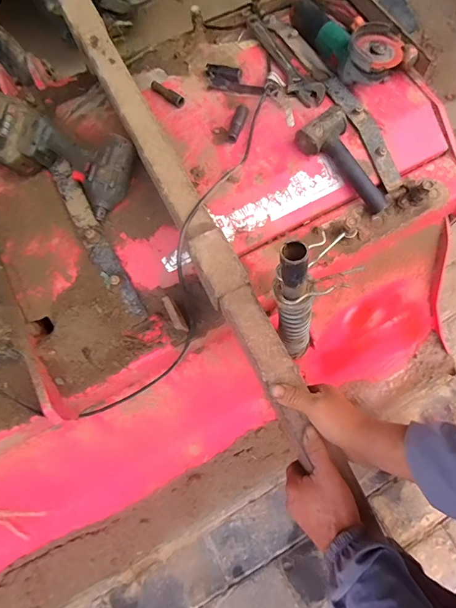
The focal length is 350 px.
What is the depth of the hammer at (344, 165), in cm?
67.9
